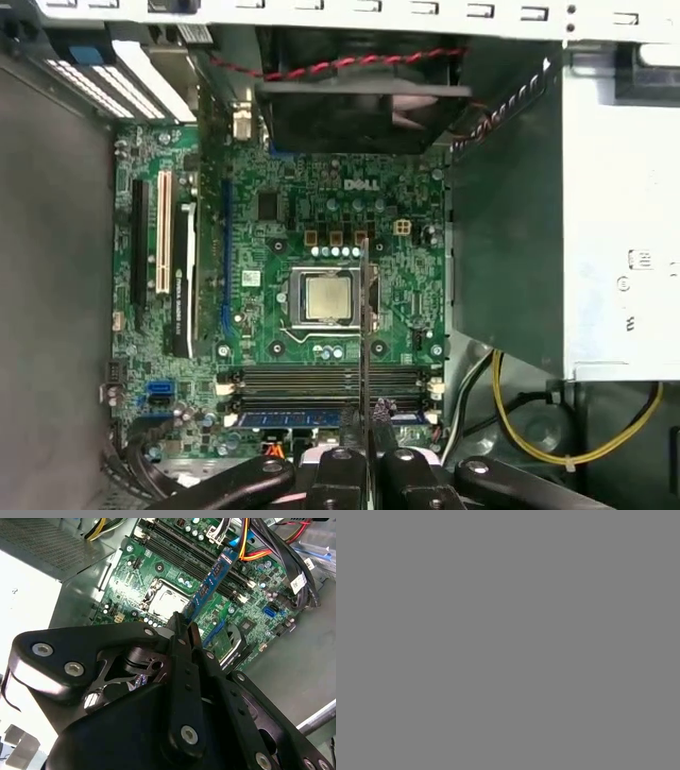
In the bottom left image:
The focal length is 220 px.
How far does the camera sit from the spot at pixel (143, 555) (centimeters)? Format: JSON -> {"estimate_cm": 27.5}
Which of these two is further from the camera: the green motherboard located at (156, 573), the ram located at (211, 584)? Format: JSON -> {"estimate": "green motherboard"}
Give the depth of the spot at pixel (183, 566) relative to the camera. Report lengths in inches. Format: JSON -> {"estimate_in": 10.8}
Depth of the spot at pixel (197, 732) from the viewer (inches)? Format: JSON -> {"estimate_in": 2.7}
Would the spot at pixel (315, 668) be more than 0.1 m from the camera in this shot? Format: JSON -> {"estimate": true}
